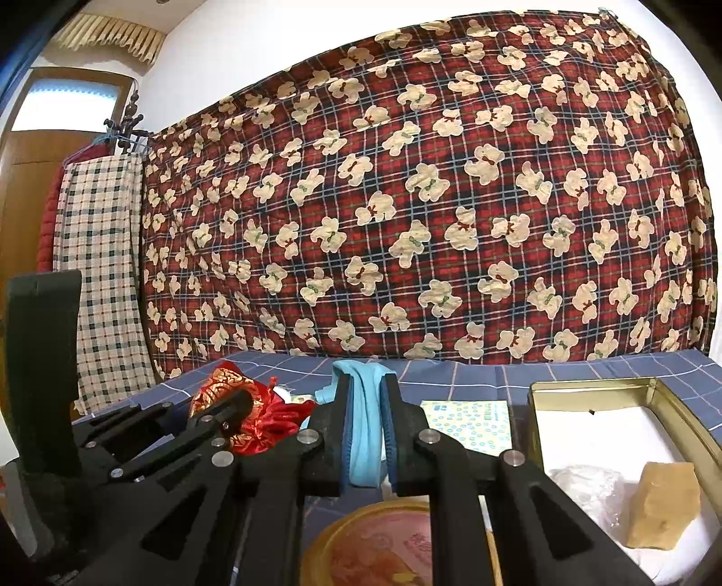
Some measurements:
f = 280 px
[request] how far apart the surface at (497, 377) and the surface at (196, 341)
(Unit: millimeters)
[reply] About 823 mm, straight-line.
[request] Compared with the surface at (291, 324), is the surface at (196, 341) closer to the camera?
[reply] no
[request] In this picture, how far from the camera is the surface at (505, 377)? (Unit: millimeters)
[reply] I'd estimate 405 mm.
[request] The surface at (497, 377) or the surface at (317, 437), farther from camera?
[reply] The farther one is the surface at (497, 377).
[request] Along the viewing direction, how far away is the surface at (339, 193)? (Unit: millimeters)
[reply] Maybe 490 mm.
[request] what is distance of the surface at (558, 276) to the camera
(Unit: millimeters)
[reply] It's about 410 mm away.
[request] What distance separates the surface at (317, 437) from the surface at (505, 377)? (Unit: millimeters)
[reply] Around 417 mm.
